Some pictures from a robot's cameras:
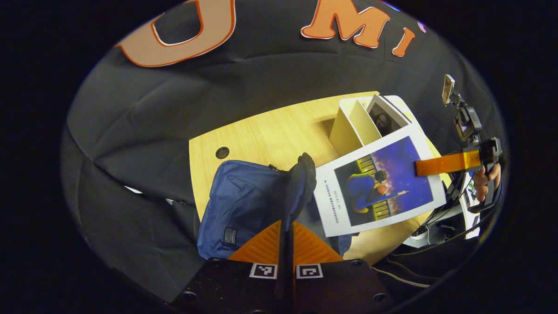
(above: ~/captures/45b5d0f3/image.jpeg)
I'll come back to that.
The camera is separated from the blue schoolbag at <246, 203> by 0.339 m.
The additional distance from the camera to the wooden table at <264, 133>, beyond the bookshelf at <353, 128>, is 0.212 m.
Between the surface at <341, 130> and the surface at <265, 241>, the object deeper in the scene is the surface at <341, 130>.
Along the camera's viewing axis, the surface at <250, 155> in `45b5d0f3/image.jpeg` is 0.543 m out.
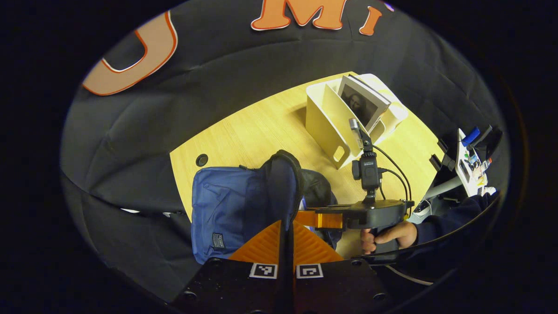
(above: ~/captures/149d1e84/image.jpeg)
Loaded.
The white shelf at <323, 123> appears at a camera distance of 0.409 m.
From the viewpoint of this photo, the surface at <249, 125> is 0.588 m away.
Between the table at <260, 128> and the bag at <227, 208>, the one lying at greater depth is the table.
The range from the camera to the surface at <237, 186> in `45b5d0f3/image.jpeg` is 0.363 m.
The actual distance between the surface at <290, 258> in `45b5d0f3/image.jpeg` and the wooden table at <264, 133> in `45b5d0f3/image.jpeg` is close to 0.553 m.
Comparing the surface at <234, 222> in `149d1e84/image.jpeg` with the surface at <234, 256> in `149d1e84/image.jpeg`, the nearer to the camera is the surface at <234, 256> in `149d1e84/image.jpeg`.
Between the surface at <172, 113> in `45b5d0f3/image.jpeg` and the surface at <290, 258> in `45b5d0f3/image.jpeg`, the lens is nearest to the surface at <290, 258> in `45b5d0f3/image.jpeg`.
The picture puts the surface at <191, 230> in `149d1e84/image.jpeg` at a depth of 0.289 m.
